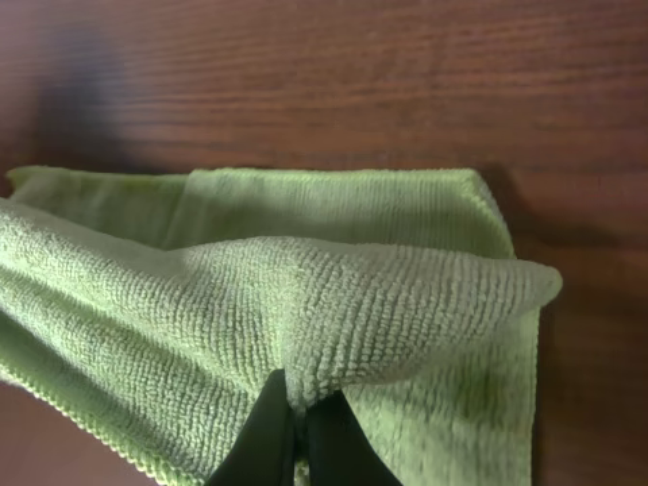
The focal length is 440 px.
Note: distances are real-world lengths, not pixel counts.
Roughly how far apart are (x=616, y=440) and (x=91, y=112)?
29.5 cm

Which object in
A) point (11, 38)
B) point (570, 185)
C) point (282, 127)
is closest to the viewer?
point (570, 185)

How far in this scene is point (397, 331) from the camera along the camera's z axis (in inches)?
3.83

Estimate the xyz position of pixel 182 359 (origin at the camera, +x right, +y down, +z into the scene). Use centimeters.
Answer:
(-4.4, 3.7, 13.4)

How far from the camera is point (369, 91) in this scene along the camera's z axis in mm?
194

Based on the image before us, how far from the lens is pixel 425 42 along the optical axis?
7.51 inches

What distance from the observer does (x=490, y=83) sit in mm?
176

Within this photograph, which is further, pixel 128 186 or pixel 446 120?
pixel 128 186

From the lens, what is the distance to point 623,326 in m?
0.14

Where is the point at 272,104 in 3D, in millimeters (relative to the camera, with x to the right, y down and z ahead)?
(-26, -67, 211)

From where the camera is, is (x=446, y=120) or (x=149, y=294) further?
(x=446, y=120)

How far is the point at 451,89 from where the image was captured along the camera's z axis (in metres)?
0.18

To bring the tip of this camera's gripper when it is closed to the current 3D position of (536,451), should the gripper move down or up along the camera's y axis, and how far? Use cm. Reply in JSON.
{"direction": "down", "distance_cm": 2.9}

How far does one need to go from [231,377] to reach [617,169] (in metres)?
0.14

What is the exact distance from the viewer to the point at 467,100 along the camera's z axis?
0.18m

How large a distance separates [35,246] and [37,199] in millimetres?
103

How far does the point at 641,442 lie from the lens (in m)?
0.13

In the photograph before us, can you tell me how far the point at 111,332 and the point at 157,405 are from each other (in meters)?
0.03

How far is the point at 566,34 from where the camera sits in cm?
17.1

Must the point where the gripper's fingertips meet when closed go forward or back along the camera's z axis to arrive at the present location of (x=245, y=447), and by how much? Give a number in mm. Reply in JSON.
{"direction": "back", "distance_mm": 34}

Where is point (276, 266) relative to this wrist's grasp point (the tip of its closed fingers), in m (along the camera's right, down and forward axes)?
(-0.006, -0.028, 0.027)

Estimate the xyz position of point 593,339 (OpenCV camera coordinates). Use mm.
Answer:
(83, 30, 141)

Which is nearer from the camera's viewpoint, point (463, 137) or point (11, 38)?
point (463, 137)

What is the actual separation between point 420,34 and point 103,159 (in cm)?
18.1

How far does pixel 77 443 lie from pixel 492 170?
0.21 metres

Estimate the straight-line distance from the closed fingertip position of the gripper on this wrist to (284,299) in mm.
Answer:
26

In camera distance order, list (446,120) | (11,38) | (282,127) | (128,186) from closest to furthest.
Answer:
(446,120) → (282,127) → (128,186) → (11,38)
